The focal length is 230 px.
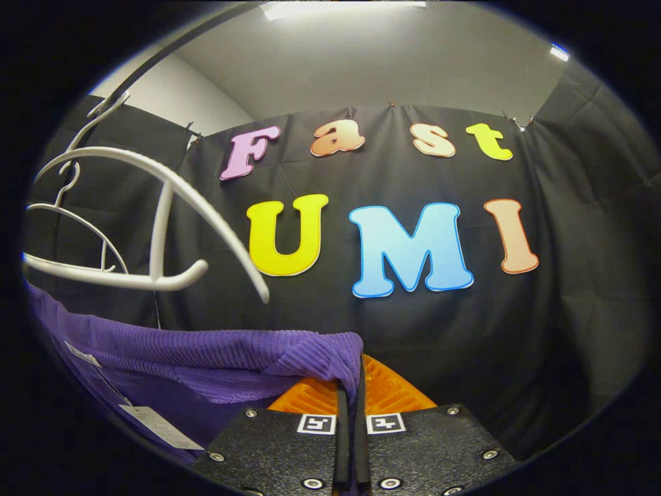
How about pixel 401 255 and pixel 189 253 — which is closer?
pixel 401 255

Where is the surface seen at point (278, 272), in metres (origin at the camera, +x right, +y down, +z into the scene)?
(-0.168, 0.088, 0.696)

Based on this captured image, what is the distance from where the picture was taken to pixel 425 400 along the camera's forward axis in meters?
0.073

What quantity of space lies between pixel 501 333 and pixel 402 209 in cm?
53.9

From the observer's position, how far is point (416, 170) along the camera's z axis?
67.7 cm

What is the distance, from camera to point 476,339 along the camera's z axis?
48.1 cm

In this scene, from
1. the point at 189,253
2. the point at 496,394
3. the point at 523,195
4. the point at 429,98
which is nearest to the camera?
the point at 496,394

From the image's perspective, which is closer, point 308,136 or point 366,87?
point 308,136

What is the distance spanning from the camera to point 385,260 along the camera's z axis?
613 millimetres

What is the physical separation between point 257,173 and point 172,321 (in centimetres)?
79.3

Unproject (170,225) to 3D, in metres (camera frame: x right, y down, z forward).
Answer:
(-0.715, -0.116, 0.790)

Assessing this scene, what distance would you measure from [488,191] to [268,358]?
0.807 meters

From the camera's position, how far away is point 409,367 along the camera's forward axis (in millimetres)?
503

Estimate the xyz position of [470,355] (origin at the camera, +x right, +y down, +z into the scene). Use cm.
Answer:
(39.5, 35.4, 47.1)

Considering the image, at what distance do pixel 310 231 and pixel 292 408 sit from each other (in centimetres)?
65.1

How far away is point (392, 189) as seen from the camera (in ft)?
2.214

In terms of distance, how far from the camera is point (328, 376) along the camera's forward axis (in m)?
0.101

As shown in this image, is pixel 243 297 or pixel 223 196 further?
pixel 223 196

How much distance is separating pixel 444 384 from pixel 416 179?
2.444 ft

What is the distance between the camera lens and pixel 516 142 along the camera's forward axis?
0.622m

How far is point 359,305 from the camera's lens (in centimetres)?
59.1

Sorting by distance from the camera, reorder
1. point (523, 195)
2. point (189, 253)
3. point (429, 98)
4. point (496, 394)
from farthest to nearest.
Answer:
1. point (429, 98)
2. point (189, 253)
3. point (523, 195)
4. point (496, 394)

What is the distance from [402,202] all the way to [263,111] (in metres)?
2.410
